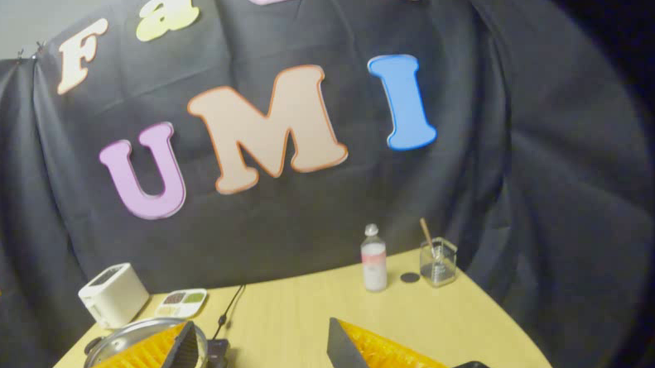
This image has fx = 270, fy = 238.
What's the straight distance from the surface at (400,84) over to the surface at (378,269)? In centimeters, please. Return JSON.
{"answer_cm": 56.2}

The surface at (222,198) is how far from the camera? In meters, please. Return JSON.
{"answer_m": 0.678}

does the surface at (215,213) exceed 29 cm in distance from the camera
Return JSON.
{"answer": true}

